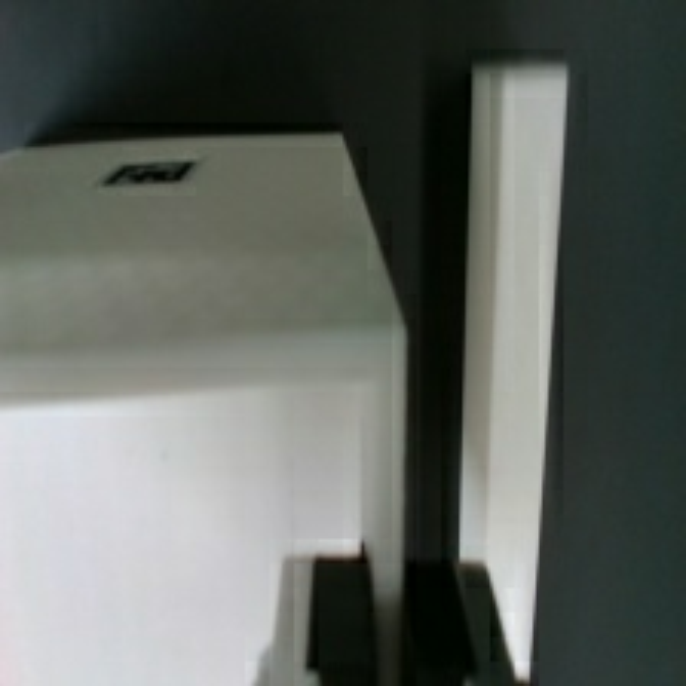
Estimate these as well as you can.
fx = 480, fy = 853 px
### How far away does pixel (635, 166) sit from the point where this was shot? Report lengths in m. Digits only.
0.189

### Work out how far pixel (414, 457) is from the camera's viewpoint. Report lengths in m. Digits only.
0.204

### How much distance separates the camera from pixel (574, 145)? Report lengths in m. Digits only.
0.185

